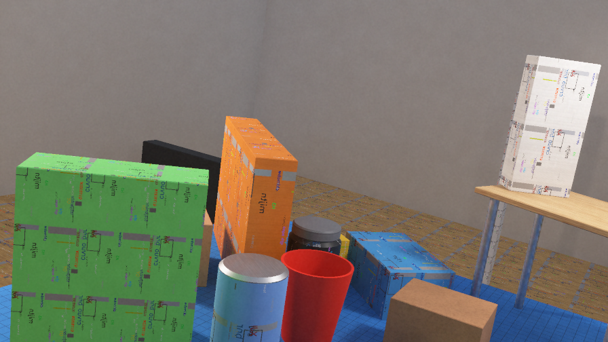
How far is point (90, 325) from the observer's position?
1.811 ft

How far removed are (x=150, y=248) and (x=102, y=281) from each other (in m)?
0.052

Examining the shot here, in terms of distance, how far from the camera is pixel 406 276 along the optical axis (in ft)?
2.637

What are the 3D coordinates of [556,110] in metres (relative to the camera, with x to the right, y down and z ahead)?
(0.322, -0.078, 0.786)

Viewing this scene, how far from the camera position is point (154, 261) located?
54.6 centimetres

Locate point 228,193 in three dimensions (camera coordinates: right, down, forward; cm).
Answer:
(-11.3, 3.4, 92.1)

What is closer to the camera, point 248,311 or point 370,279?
point 248,311

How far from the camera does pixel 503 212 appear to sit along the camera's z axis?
2.591 meters

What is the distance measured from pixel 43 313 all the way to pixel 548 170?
2.039 ft

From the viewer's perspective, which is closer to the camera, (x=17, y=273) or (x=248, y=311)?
(x=17, y=273)

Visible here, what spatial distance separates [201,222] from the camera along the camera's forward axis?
21.40 inches

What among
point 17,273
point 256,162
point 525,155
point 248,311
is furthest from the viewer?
point 525,155

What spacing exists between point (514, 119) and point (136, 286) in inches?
21.17

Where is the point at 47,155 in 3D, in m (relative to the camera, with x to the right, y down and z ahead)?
(-0.233, -0.014, 0.558)

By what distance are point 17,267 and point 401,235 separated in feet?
1.914

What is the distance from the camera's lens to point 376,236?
36.68 inches

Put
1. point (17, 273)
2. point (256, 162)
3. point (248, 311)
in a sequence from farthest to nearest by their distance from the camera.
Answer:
point (256, 162) > point (248, 311) > point (17, 273)

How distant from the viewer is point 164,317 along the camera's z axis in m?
0.560

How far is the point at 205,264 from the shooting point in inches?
32.49

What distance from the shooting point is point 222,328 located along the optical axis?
0.629 m

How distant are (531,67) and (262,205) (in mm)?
386

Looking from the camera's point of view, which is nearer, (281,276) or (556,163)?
(281,276)

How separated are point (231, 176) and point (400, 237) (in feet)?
0.898
